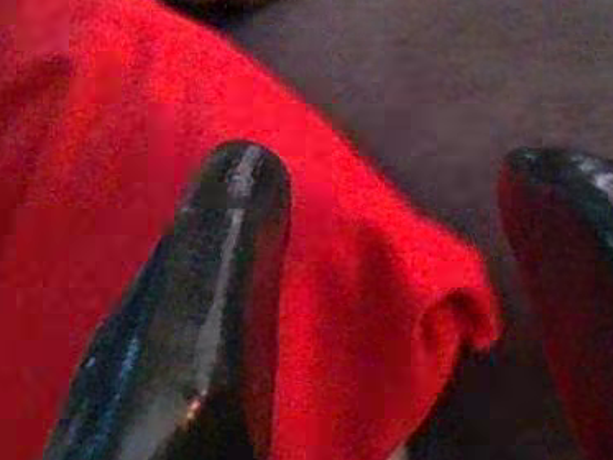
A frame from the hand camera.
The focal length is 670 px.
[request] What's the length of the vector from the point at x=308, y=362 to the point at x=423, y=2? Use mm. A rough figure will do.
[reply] Looks like 236 millimeters.
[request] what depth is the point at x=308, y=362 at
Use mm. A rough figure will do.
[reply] The camera is 236 millimeters from the point at x=308, y=362.
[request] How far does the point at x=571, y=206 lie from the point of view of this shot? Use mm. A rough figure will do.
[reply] Estimated at 76 millimeters.
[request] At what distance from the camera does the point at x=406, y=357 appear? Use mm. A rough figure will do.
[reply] Its depth is about 234 millimeters.
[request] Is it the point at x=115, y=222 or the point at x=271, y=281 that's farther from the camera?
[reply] Probably the point at x=115, y=222.
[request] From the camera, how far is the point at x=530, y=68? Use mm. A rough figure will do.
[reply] It's 326 millimeters away.
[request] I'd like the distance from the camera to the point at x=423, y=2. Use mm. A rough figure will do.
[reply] The point at x=423, y=2 sits about 375 millimeters away.
